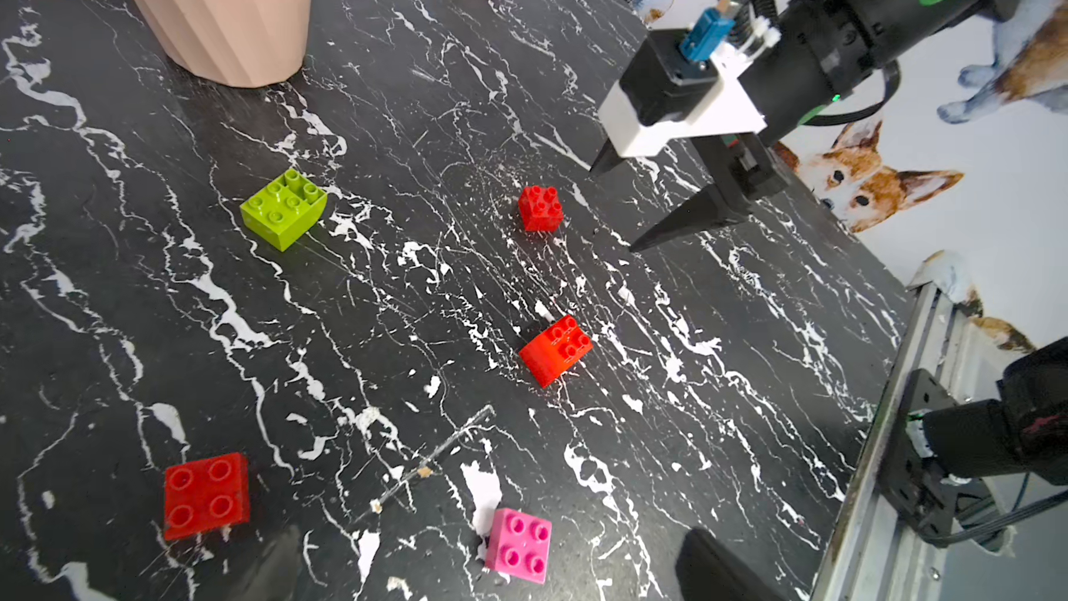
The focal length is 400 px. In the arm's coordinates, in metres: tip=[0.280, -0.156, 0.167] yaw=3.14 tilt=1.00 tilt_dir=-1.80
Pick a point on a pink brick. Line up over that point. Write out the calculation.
Pink brick: pixel (519, 545)
Going straight down, the gripper lands at: (402, 555)
Offset right in the picture: about 0.064 m
Offset up in the picture: about 0.004 m
Picture right, in the arm's axes = (cos(yaw), sin(yaw)) = (cos(3.14), sin(3.14)) = (-1.000, 0.002)
Picture up, in the arm's axes = (-sin(yaw), cos(yaw)) = (-0.002, -1.000)
Move = offset right * picture right + offset up * picture up = 0.064 * (-1.000, 0.002) + 0.004 * (-0.002, -1.000) = (-0.064, -0.004) m
Goal = tip + move = (0.280, -0.156) + (-0.064, -0.004) = (0.216, -0.160) m
Length of the move = sqrt((-0.064)^2 + (-0.004)^2) = 0.064 m
Already lined up (within 0.02 m)? 0.064 >= 0.02, so no
